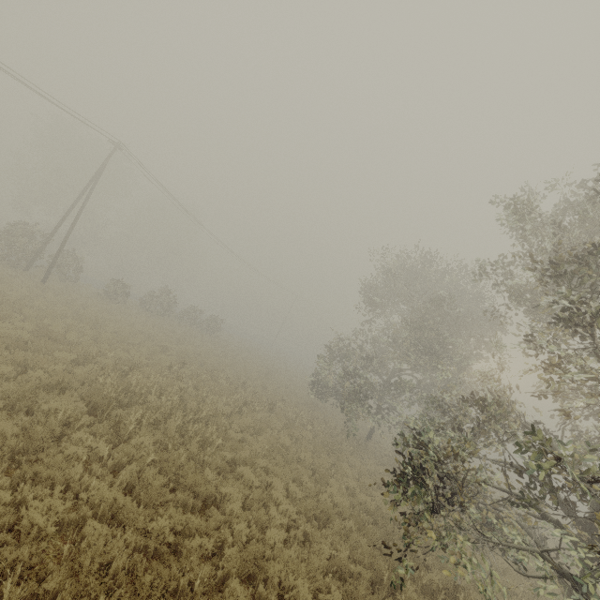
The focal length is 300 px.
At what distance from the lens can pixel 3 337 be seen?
11055 millimetres

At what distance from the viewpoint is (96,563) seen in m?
4.45

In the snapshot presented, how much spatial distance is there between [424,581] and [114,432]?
9395 millimetres

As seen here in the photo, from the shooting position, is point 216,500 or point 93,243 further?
point 93,243

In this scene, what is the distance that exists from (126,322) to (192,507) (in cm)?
1898

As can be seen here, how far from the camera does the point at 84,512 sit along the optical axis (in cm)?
571

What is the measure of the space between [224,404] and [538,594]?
41.2ft

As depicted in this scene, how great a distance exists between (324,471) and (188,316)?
28.1m

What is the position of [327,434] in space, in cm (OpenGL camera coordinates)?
(167, -811, -1809)

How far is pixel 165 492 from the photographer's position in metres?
7.31

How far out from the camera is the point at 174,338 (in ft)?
81.9

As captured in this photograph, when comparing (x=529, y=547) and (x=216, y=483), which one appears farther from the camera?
(x=216, y=483)

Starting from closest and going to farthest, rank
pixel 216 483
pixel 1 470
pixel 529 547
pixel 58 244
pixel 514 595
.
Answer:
1. pixel 1 470
2. pixel 529 547
3. pixel 216 483
4. pixel 514 595
5. pixel 58 244

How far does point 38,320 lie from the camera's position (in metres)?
14.7

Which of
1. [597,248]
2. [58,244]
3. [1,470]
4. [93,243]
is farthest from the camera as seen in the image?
[93,243]

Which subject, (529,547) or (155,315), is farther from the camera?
(155,315)

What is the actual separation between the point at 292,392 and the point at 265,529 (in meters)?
17.8

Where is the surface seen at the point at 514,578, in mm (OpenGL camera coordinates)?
(7877, -10256, -11031)
